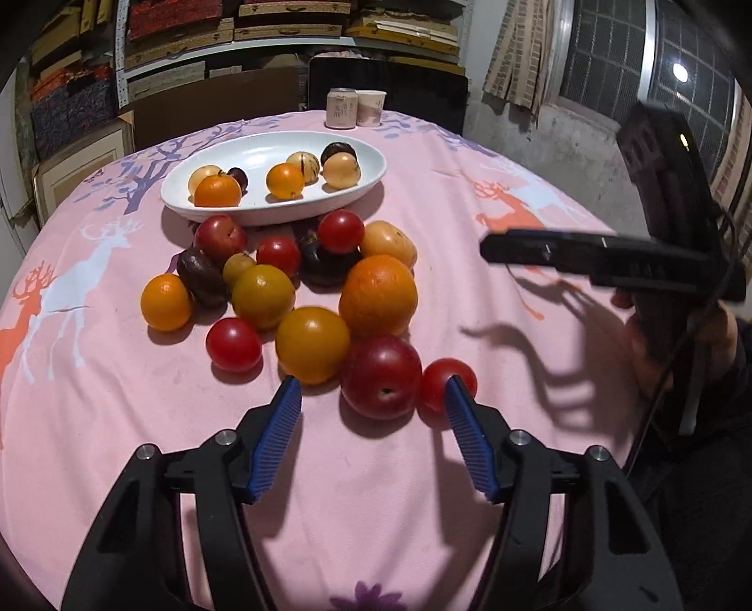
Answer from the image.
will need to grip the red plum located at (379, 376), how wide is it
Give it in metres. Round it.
It's about 0.03 metres across.
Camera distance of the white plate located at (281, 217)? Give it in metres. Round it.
The depth is 0.22 metres.
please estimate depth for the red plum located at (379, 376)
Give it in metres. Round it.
About 0.12 metres.
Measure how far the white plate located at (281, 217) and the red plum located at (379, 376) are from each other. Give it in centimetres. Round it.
That's roughly 16 centimetres.
